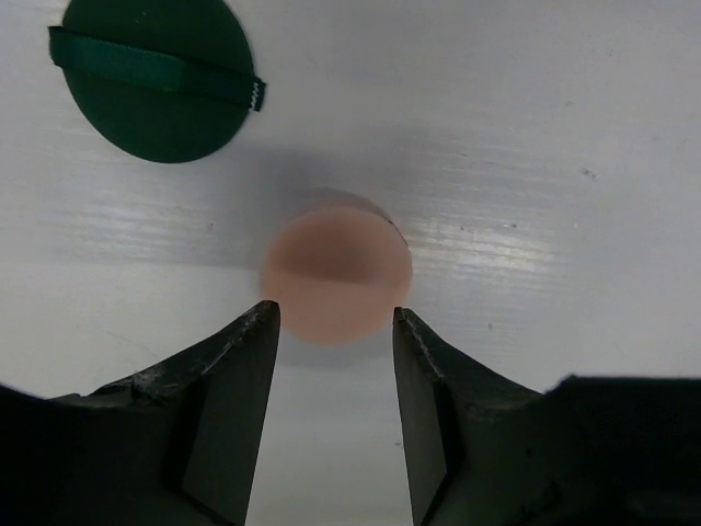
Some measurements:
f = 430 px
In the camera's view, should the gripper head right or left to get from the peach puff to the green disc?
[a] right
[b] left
b
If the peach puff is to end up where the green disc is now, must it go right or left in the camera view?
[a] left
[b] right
a
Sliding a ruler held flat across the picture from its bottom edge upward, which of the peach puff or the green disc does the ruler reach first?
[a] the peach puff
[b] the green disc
a
